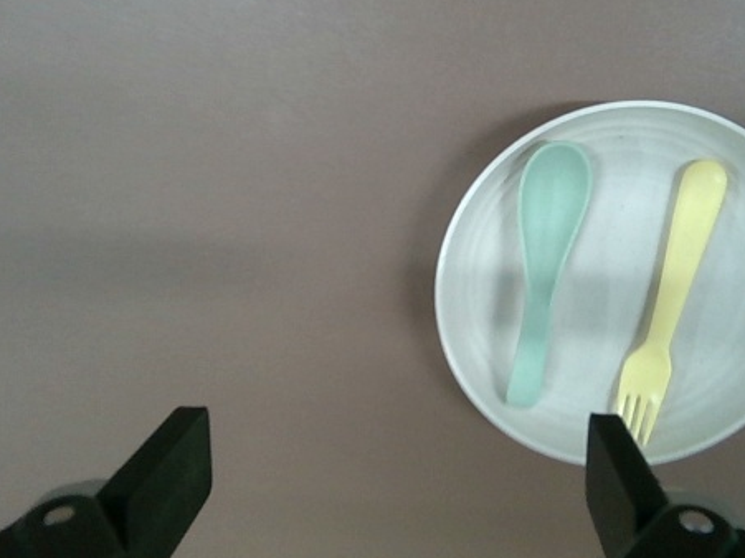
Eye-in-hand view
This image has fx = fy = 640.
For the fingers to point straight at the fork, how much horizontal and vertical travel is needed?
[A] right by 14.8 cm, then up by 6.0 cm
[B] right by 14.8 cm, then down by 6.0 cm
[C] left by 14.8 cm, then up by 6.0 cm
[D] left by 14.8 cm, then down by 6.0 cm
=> A
